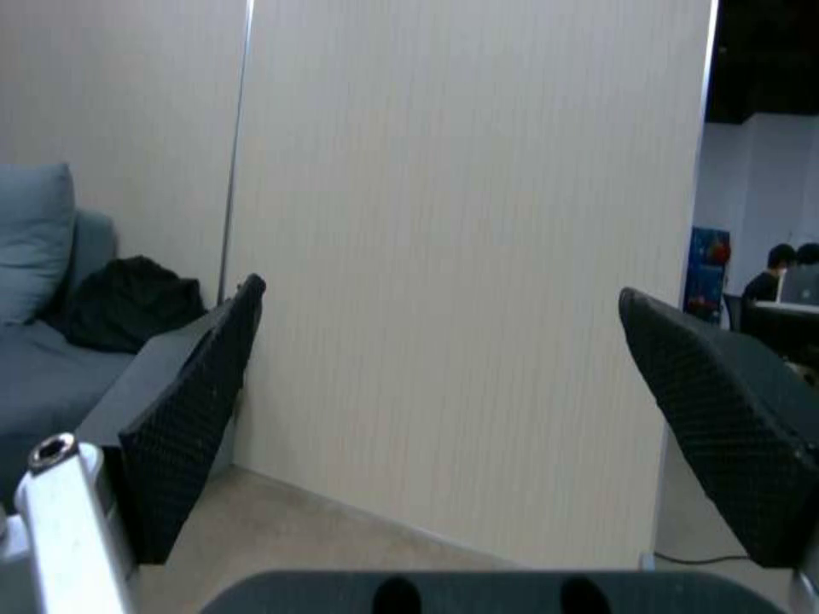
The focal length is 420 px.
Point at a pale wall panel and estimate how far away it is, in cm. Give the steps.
Position in the image: (460, 255)
Opposite edges: (231, 246), (679, 287)
Apparent span = √((679 − 231)² + (287 − 246)²) = 450 px
Real span ≈ 127.1 cm
Distance = focal length × real span / apparent span = 420 × 127.1 / 450 = 118.6 cm
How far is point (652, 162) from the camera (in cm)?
103.2
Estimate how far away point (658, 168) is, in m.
1.029
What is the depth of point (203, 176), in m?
1.345
